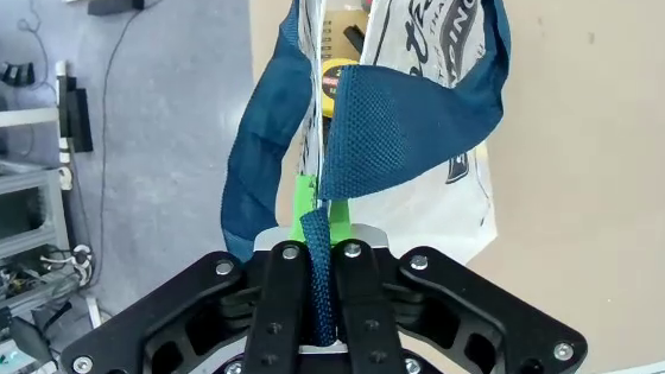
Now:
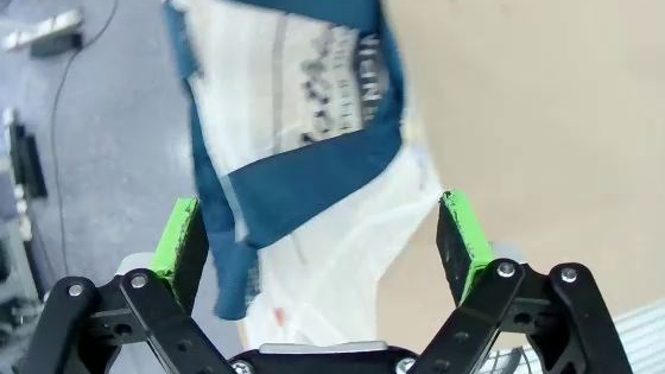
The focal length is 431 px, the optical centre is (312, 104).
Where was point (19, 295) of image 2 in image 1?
[50, 242]
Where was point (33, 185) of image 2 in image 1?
[79, 139]
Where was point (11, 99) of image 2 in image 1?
[65, 51]
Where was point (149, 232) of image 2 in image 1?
[190, 197]
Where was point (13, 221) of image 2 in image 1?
[54, 170]
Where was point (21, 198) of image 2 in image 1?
[65, 150]
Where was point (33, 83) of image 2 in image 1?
[89, 38]
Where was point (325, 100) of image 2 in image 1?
moved
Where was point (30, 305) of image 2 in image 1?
[60, 253]
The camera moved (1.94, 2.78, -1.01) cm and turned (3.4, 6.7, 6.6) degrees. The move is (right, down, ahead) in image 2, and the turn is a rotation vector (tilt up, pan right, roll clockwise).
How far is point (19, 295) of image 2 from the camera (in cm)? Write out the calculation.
In image 1: (50, 242)
Lens distortion: too large to triangulate
Depth by eye ≈ 148.4 cm
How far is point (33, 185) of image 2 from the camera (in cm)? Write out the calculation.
In image 1: (79, 139)
Lens distortion: too large to triangulate
Depth by eye ≈ 160.9 cm
